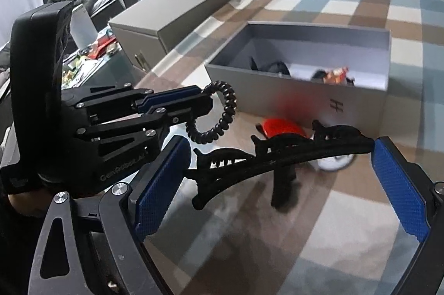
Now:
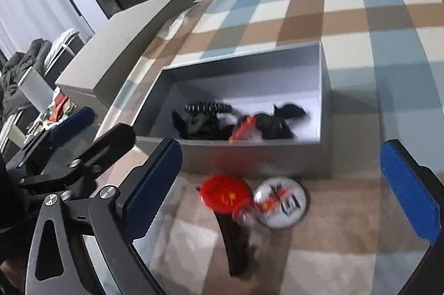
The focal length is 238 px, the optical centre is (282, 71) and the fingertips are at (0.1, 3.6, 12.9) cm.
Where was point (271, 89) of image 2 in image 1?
[339, 63]
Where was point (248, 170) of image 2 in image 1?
[311, 115]
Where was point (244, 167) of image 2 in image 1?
[308, 110]
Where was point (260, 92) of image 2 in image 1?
[328, 63]
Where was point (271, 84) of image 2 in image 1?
[341, 58]
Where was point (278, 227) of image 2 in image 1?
[326, 169]
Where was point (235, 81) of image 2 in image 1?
[309, 48]
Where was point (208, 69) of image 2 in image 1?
[288, 32]
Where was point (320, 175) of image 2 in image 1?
[370, 132]
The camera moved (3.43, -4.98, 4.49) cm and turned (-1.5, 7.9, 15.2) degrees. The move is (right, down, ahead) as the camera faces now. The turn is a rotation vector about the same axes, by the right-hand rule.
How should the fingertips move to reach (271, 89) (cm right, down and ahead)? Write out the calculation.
Match in image 1: (339, 63)
Lens distortion: small
Without the rotation = (339, 63) rotated by (1.5, -7.9, -15.2) degrees = (301, 47)
Shift in y = 47 - 89 = -42 px
Pixels from centre = 47 - 71 = -24 px
Depth = (focal length * move down - pixels from centre * move ahead) / shift = (238 * (-4.98) - (-24) * 4.49) / (-42) = (-1185.24 - (-107.76)) / (-42) = -1077.48 / (-42) = 25.7 cm
Right of the camera = (x - centre x) * depth / focal length = (271 - 282) * 25.7 / 238 = -1.2 cm
Down from the camera = (y - centre y) * depth / focal length = (89 - 71) * 25.7 / 238 = 1.9 cm
From the fingertips = (right, down, depth) - fingertips = (-1.2, 1.9, 25.7) - (0.1, 3.6, 12.9) = (-1.3, -1.7, 12.8) cm
Would the fingertips close on that exact spot? no
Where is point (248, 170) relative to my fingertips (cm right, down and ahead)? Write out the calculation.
Match in image 1: (311, 115)
Lens distortion: too large to triangulate
Depth ~ 18.1 cm
Right of the camera ~ -2.7 cm
Down from the camera ~ 8.0 cm
From the fingertips = (right, down, depth) - fingertips = (-2.7, 8.0, 18.1) - (0.1, 3.6, 12.9) = (-2.8, 4.4, 5.2) cm
Would the fingertips close on that exact spot? no
